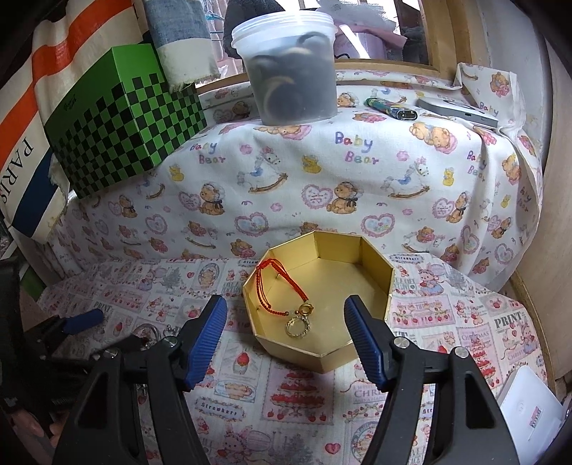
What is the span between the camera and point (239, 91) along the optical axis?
0.23 meters

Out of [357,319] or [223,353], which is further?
[223,353]

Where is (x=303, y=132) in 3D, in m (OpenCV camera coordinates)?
(0.014, -0.085, 0.158)

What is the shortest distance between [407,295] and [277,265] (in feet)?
0.44

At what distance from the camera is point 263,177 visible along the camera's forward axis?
192mm

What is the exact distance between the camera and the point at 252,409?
0.13 meters

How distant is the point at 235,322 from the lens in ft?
0.65

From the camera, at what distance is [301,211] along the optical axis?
8.27 inches

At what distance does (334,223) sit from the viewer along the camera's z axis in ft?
0.71

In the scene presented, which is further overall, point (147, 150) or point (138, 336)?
point (138, 336)

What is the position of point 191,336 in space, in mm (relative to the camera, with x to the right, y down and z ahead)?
(-38, 39, 77)

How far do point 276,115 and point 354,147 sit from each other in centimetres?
7.3

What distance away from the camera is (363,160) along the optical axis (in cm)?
16.2

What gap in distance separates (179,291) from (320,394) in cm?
19.4

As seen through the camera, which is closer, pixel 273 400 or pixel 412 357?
pixel 412 357

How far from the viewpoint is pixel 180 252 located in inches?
11.01

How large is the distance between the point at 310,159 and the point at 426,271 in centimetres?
17.0
